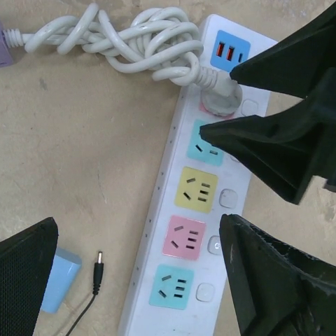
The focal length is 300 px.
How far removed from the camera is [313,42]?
173 mm

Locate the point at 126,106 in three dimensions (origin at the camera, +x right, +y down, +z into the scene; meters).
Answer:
(-0.037, -0.056, 0.272)

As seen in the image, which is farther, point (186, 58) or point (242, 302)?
point (186, 58)

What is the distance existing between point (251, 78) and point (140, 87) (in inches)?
4.05

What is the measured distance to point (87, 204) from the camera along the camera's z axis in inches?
10.25

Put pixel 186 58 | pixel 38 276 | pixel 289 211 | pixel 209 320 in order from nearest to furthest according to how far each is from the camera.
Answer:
pixel 38 276, pixel 186 58, pixel 209 320, pixel 289 211

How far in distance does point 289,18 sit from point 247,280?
310mm

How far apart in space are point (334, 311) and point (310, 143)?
9.2 cm

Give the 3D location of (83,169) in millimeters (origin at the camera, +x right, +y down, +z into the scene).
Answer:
(-74, 1, 260)

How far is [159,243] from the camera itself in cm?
24.7

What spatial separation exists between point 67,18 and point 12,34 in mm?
42

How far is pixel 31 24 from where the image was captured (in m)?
0.25

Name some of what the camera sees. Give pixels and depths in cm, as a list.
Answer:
- socket (199, 189): 25.8 cm
- loose barrel lead (97, 264): 25.7 cm
- plug (222, 104): 25.3 cm

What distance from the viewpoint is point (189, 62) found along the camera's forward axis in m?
0.23

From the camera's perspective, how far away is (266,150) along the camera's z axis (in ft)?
0.59

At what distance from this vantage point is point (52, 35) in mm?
223

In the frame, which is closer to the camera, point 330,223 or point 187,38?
point 187,38

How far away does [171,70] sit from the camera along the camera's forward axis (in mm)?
224
